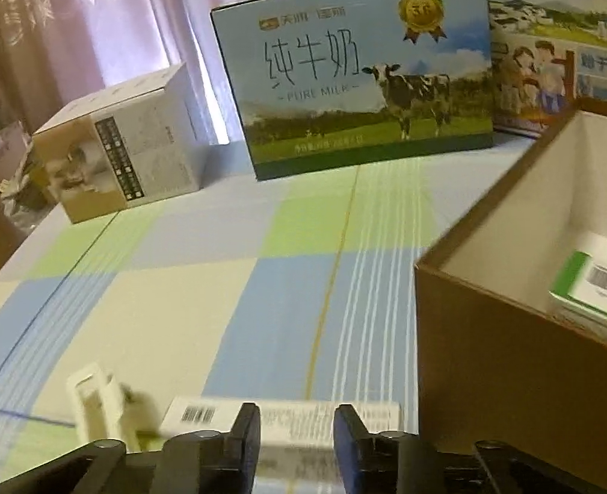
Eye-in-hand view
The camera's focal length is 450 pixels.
### How far into the scene is pixel <75, 469>, counting from the camera (millimeters)? Answer in JSON.
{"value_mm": 74}

### How far into the scene is pixel <523, 423>, counting from the camera (millimeters)? Answer in JSON.
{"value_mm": 148}

### How far into the scene is pixel <242, 168>, counting from the camera (millimeters)? Answer in JSON.
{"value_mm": 546}

### How far into the scene is pixel <233, 350>, counting from the camera (millimeters)? Answer in JSON.
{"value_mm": 304}

### How far into the scene is pixel <520, 278>, counting from the camera (millimeters)? Answer in JSON.
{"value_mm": 255}

### How far into the scene is pixel <421, 328>, counting from the camera (millimeters)? Answer in JSON.
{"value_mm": 167}

